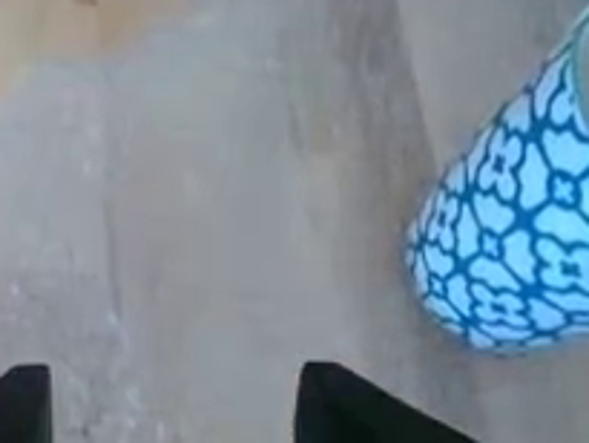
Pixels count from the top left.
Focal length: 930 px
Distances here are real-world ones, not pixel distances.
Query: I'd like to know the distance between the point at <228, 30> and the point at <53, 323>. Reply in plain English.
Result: About 14.8cm, straight-line.
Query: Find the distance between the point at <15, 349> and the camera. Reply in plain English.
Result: Its depth is about 27.6cm.
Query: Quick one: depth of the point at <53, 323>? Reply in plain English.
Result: The point at <53, 323> sits about 28.6cm away.
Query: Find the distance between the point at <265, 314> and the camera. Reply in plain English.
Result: The point at <265, 314> sits about 32.2cm away.
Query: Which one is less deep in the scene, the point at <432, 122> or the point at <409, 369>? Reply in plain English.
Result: The point at <409, 369> is nearer.
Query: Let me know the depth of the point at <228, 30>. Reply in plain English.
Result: It's 37.4cm away.
